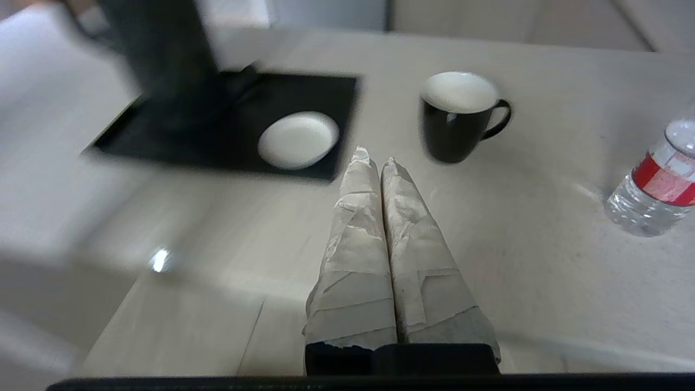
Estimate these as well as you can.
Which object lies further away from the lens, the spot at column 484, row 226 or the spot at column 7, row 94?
the spot at column 7, row 94
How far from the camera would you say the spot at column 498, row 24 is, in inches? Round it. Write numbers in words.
sixty-four inches
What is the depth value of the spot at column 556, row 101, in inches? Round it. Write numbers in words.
twenty-two inches
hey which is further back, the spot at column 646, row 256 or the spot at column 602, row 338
the spot at column 646, row 256
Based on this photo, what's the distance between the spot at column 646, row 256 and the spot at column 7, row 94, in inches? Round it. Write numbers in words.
thirty-seven inches
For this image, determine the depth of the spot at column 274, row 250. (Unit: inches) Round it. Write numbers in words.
sixteen inches
